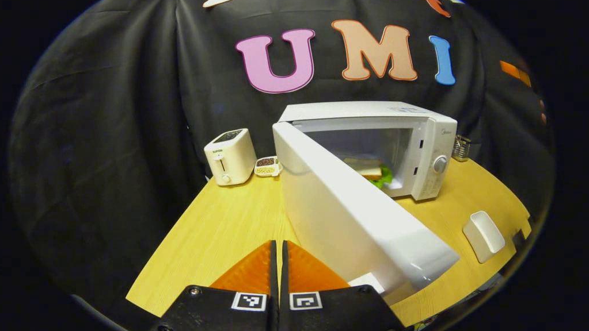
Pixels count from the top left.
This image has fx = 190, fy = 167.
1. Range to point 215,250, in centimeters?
Maybe 34.0cm.
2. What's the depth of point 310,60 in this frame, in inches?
The depth is 23.6in.
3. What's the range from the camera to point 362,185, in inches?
About 5.9in from the camera.
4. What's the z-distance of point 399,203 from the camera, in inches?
Looks like 16.9in.
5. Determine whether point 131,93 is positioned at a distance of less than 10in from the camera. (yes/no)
no
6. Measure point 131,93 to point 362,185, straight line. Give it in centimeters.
71.3cm
